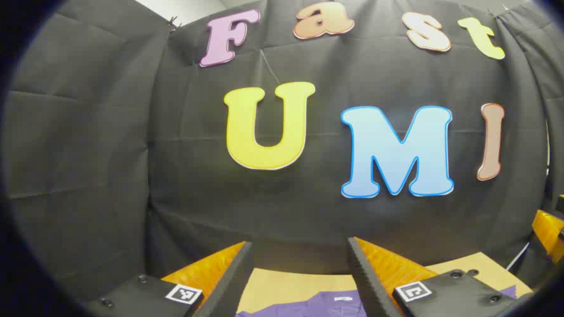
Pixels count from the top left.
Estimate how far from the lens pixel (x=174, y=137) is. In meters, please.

about 0.904m

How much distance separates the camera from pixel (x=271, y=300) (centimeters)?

about 50.8cm

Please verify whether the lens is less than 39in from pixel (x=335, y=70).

yes

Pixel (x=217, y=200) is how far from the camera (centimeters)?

about 78.9cm

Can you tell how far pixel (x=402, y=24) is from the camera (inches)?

about 23.3in

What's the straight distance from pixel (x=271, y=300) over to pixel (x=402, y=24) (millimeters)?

about 1352mm

